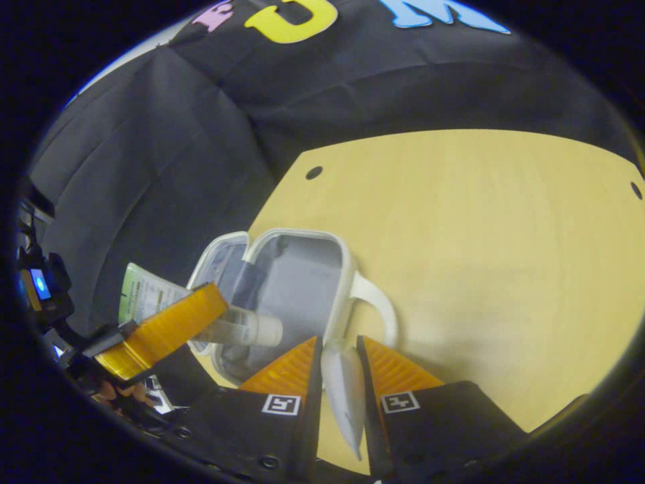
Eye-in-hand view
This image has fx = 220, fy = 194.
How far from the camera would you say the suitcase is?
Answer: Close to 0.353 m.
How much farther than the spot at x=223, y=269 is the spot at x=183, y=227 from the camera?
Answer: Around 0.419 m, I think.
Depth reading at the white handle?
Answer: 0.227 m, roughly.
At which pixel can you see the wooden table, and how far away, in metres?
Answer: x=479, y=236, 0.239 m
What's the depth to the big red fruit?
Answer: The camera can't see the big red fruit from here.
